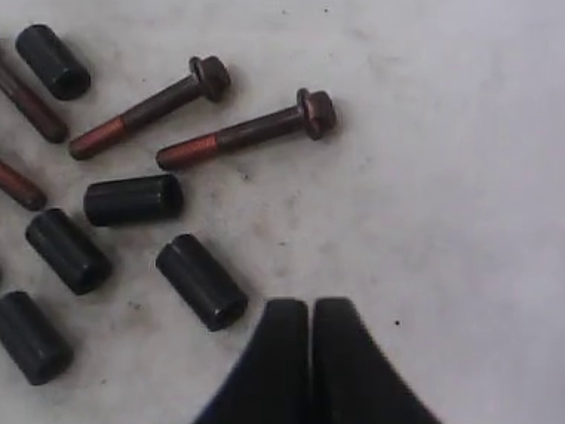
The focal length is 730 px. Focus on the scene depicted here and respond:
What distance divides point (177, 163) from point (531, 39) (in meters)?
0.144

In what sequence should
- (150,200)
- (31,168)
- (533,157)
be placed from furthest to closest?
(31,168) → (150,200) → (533,157)

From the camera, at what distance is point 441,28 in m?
0.274

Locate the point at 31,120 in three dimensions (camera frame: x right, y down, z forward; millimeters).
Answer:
(-107, -39, 315)

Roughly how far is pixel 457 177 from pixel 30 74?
7.75 inches

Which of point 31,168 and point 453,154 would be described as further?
point 31,168

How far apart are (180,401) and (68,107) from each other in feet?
0.445

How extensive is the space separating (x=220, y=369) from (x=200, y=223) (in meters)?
0.056

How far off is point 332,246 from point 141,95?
0.357 feet

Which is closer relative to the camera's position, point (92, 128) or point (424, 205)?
point (424, 205)

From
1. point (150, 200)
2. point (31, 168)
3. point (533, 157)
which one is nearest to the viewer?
point (533, 157)

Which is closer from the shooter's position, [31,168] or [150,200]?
[150,200]

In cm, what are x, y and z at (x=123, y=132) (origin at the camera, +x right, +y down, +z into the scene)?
(-6.5, -3.3, 30.1)

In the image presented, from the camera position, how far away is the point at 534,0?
26.5cm

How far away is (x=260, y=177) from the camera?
0.283 m

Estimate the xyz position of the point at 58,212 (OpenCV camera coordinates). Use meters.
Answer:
(-0.089, 0.000, 0.296)

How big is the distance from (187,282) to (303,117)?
0.242 feet

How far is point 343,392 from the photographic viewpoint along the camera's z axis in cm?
8.9

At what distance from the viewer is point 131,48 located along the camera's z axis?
1.041ft

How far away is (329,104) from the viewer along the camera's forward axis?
27.3 centimetres

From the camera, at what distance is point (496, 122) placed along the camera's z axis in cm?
25.9

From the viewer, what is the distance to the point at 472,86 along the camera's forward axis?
265 mm

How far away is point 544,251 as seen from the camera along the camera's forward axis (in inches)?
9.58
